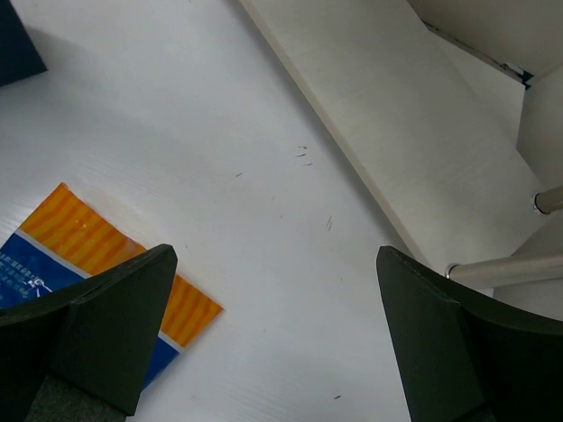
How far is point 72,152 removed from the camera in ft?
1.185

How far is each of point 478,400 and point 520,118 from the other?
0.592 meters

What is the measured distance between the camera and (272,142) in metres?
0.419

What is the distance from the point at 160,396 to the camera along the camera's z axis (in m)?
0.324

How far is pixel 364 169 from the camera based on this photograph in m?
0.360

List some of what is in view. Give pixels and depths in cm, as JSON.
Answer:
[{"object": "metal leg", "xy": [520, 264], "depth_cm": 27.6}, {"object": "blue bag", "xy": [78, 255], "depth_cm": 28.8}]

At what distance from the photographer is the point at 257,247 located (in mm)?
382

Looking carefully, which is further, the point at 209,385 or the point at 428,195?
the point at 428,195

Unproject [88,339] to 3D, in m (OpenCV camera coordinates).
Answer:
(-0.047, 0.032, 0.087)

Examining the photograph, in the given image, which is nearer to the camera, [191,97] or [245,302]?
[245,302]

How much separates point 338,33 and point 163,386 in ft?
1.344

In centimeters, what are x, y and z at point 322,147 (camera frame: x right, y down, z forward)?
(5.0, -7.8, 43.3)

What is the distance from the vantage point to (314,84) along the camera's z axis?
0.372m

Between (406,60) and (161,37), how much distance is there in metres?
0.293

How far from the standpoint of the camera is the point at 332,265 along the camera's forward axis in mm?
397

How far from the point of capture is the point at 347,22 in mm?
407

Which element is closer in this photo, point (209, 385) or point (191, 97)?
point (209, 385)

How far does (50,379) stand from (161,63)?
0.406m
